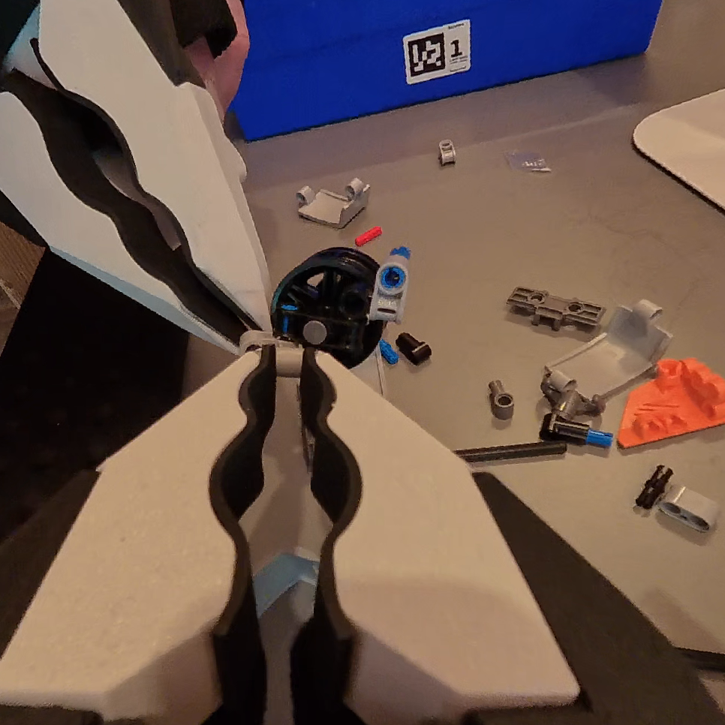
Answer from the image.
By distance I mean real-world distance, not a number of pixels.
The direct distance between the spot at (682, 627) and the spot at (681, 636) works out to 0.3 cm.
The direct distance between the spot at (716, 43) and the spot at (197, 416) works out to 44.7 cm.
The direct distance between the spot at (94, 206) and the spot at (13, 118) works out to 3.2 cm.
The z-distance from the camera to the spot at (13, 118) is 15.6 cm.
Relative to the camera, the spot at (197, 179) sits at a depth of 15.0 cm.
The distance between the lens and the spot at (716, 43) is 42.2 cm.
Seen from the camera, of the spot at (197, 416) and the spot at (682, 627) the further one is the spot at (682, 627).
